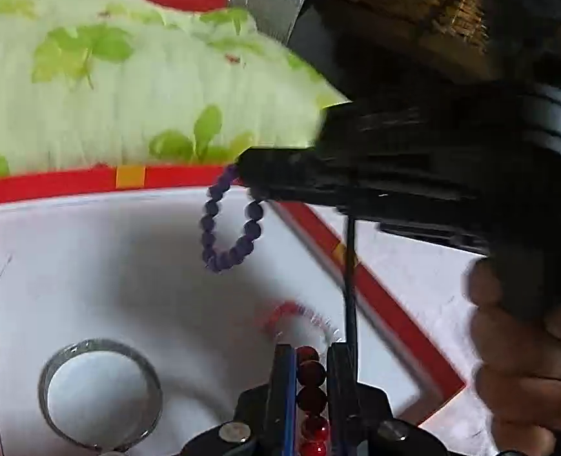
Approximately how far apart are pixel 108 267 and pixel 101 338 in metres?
0.06

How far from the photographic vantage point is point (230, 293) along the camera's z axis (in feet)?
0.87

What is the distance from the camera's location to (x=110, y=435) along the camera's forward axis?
15.7 cm

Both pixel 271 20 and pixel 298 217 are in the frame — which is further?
pixel 271 20

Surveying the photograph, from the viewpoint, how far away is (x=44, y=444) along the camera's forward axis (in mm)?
140

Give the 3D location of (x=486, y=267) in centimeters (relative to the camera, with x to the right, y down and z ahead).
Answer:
(7.1, 1.3, 12.3)

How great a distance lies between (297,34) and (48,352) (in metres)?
0.99

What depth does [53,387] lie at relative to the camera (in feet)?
0.55

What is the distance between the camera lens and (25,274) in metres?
0.22

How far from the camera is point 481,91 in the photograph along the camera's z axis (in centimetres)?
9.1

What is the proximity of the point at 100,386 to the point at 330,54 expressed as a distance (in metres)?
1.05

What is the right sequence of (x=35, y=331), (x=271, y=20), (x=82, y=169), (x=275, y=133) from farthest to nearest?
1. (x=271, y=20)
2. (x=275, y=133)
3. (x=82, y=169)
4. (x=35, y=331)

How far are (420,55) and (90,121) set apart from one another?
628mm

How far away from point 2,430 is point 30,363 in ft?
0.14

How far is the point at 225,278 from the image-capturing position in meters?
0.28

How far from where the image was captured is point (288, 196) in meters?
0.18

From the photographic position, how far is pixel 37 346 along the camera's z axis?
7.13 inches

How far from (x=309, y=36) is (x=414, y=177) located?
100.0 centimetres

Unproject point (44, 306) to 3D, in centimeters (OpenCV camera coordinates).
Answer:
(-14.3, 4.4, 20.4)

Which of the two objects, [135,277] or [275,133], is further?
[275,133]

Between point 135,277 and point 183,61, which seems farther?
point 183,61

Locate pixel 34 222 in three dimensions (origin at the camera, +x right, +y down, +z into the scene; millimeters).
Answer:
(-183, -7, 254)

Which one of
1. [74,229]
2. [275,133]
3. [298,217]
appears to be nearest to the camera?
[74,229]
